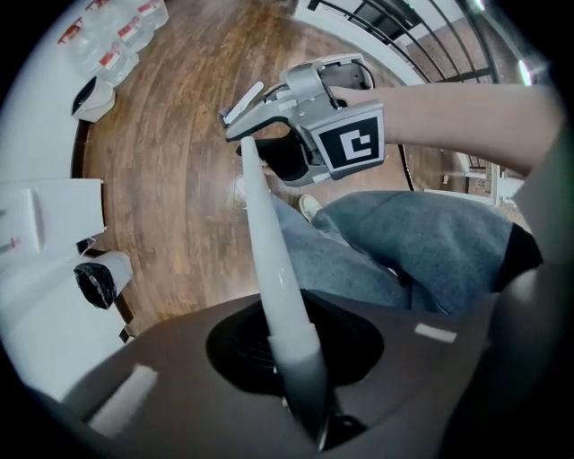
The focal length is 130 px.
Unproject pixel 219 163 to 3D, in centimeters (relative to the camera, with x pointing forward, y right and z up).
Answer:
(55.7, -31.2, 28.9)

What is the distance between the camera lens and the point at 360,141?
9.0cm

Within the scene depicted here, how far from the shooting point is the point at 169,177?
1.648 feet

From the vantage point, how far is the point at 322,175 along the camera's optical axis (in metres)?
0.145

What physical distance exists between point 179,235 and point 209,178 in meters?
0.322

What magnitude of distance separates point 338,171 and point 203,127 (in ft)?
2.308

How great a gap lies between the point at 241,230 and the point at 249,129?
1.849 ft

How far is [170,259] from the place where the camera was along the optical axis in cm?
59.0

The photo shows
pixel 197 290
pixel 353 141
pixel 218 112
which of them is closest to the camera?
pixel 353 141

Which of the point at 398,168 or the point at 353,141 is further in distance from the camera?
the point at 398,168

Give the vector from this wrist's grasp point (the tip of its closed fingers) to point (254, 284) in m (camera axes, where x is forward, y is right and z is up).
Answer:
(0.644, -0.201, -0.293)

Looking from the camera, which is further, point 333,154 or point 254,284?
point 254,284

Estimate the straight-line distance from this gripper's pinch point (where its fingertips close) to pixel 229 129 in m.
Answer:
0.205

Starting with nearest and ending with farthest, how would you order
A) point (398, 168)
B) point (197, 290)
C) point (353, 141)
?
point (353, 141) < point (197, 290) < point (398, 168)

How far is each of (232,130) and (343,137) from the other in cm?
14.2

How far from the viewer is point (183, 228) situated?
0.577 metres

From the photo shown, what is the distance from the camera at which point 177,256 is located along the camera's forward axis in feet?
1.959

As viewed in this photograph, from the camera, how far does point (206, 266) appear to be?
0.653m

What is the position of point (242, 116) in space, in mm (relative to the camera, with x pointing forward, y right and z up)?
(136, -55, 136)

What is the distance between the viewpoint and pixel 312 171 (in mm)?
142

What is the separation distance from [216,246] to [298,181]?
63.6 cm

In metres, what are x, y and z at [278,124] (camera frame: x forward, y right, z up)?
(0.578, -0.042, 0.504)

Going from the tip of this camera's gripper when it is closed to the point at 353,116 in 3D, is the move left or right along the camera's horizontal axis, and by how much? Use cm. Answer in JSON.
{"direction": "right", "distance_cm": 3.8}

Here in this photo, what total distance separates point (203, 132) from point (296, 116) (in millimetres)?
662

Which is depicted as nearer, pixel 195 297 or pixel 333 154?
pixel 333 154

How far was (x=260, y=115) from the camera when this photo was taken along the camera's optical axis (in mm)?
131

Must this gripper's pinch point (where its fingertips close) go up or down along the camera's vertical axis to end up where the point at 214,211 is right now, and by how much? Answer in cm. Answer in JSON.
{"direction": "up", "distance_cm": 12.5}
